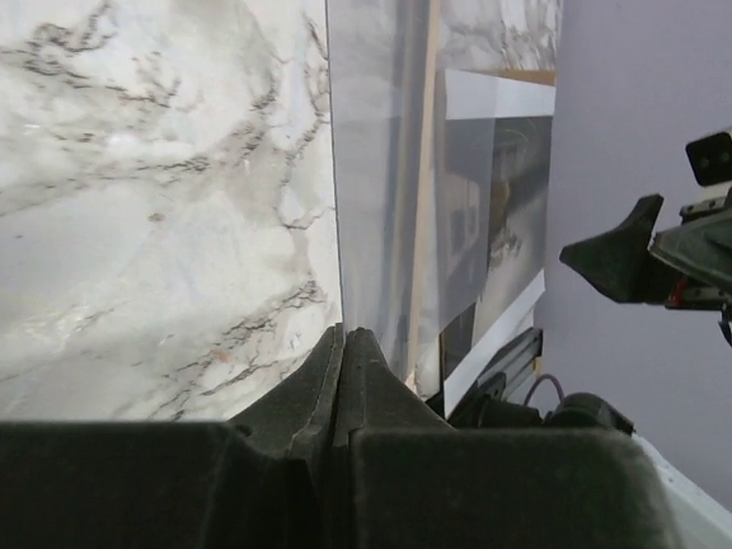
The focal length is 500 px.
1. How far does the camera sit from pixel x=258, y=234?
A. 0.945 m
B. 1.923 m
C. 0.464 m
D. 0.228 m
D. 0.228 m
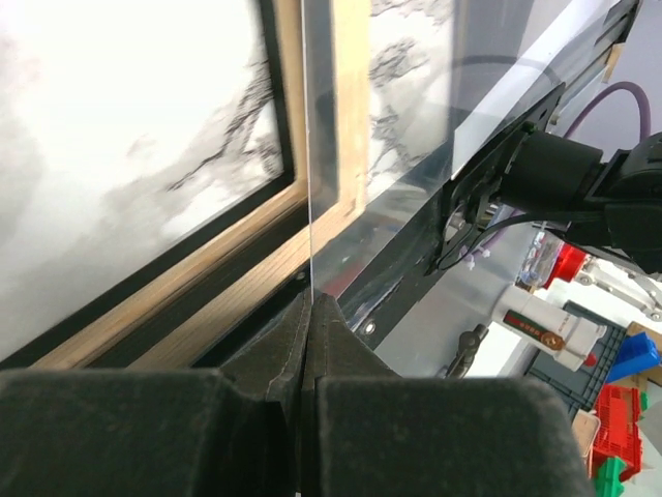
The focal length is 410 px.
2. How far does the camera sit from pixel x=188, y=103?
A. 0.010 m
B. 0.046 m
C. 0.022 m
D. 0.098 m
D. 0.098 m
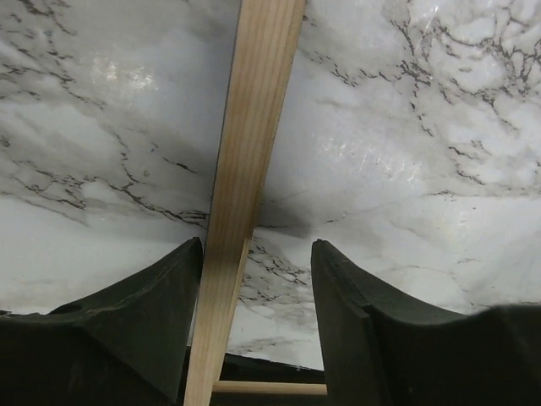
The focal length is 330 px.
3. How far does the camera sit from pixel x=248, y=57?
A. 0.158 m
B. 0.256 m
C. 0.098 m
C. 0.098 m
